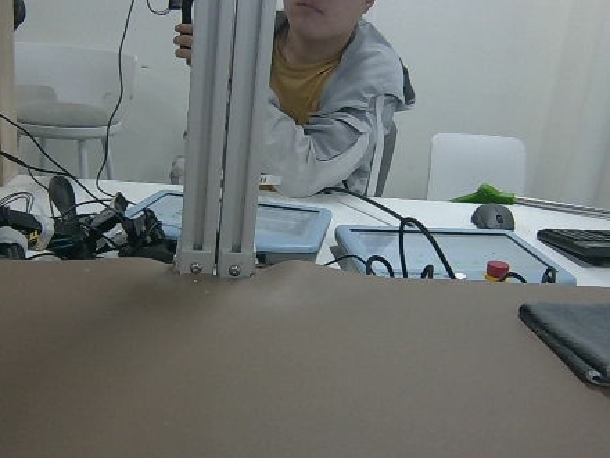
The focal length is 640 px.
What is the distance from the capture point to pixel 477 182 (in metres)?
2.02

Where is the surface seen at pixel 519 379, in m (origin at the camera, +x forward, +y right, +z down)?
(0.448, 0.149, 0.105)

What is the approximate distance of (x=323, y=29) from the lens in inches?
49.42

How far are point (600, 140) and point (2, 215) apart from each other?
216.5cm

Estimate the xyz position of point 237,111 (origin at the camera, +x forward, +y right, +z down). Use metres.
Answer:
(0.519, -0.054, -0.094)

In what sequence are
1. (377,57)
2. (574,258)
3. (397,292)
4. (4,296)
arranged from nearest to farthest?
1. (4,296)
2. (397,292)
3. (574,258)
4. (377,57)

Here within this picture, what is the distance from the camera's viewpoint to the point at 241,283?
54.7cm

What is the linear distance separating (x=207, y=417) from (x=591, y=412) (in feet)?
0.81

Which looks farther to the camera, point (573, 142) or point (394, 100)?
point (573, 142)

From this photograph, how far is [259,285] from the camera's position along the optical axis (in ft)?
1.81

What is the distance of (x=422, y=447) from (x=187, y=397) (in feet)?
0.46

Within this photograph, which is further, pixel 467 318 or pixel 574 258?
pixel 574 258

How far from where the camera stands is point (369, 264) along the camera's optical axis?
0.69 meters

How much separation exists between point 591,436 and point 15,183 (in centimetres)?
103.2

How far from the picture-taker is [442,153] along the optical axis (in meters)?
1.98

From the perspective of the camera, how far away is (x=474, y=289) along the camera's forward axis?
0.60 metres

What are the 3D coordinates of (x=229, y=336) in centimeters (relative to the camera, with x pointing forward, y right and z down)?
(46.3, -5.4, 7.7)

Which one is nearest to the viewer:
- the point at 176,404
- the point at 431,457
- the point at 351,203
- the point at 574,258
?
the point at 431,457

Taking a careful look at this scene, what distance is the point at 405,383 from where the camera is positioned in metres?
0.43

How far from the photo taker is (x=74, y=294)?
0.50m

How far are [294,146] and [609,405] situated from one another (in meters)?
0.86

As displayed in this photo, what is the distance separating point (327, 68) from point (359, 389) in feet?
3.38
